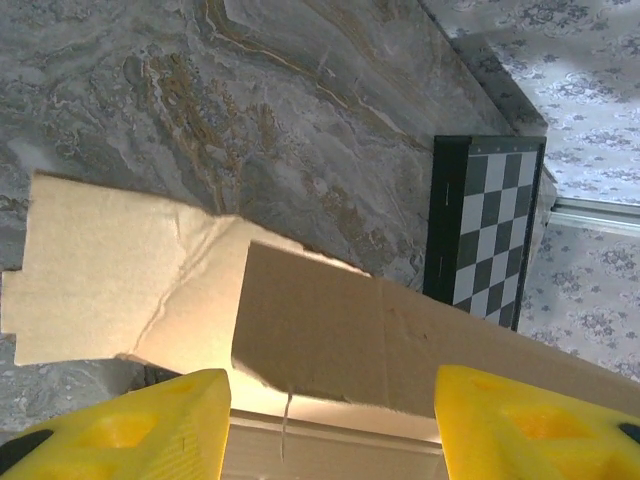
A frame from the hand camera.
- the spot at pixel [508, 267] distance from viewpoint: 50 centimeters.
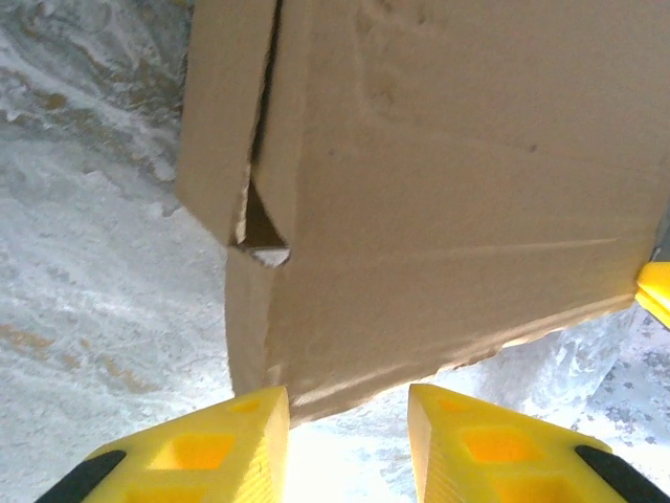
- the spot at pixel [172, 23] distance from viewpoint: 13 centimeters.
